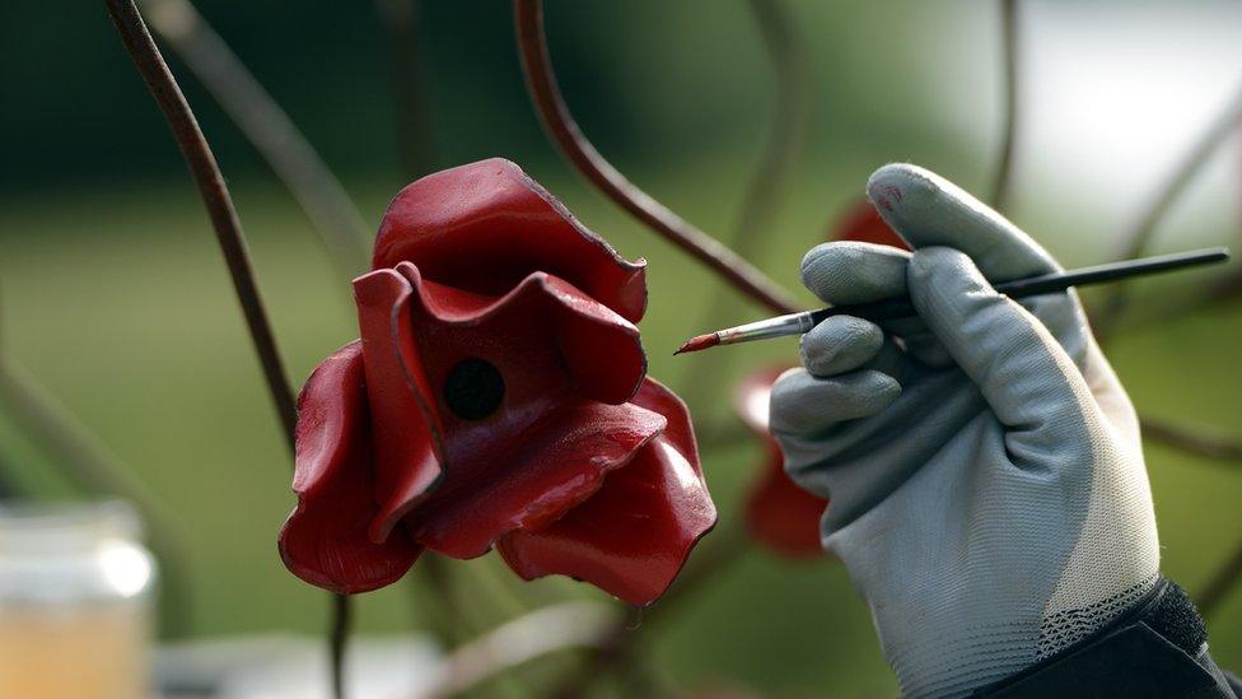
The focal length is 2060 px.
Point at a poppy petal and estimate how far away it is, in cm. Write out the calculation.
Location: (502, 237)
Endpoints: (390, 206), (644, 275)
Size in the image = √((644 − 390)² + (275 − 206)²) = 263 px
Physical size ≈ 7.7 cm
Distance from the camera = focal length × physical size ÷ size in the image = 2060 × 7.7 ÷ 263 = 60.3 cm
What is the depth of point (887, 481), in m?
0.71
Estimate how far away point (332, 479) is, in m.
0.58
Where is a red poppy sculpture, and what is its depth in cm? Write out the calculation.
Location: (494, 404)
Endpoints: (433, 175), (540, 576)
Size in the image = √((540 − 433)² + (576 − 175)²) = 415 px
Physical size ≈ 12.0 cm
Distance from the camera = focal length × physical size ÷ size in the image = 2060 × 12.0 ÷ 415 = 59.6 cm
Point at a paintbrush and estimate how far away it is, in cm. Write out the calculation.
Location: (1005, 289)
Endpoints: (677, 350), (1227, 251)
Size in the image = √((1227 − 677)² + (350 − 251)²) = 559 px
Physical size ≈ 18.6 cm
Distance from the camera = focal length × physical size ÷ size in the image = 2060 × 18.6 ÷ 559 = 68.5 cm
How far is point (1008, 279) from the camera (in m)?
0.70
